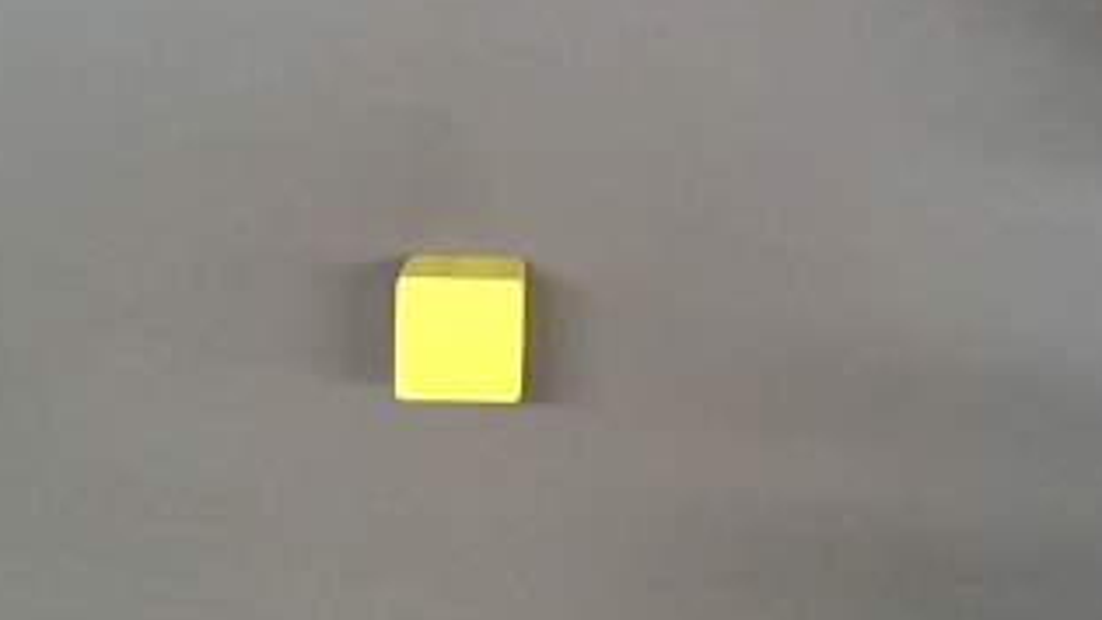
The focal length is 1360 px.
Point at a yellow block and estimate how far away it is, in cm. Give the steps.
Pixel: (460, 302)
Opposite edges: (397, 329), (523, 329)
Span in the image = 523 - 397 = 126 px
Physical span: about 4.9 cm
Depth = focal length * physical span / span in the image = 1360 * 4.9 / 126 = 52.9 cm
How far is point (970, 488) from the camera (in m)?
0.585
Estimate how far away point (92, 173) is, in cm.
56.6
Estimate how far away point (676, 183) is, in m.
0.566
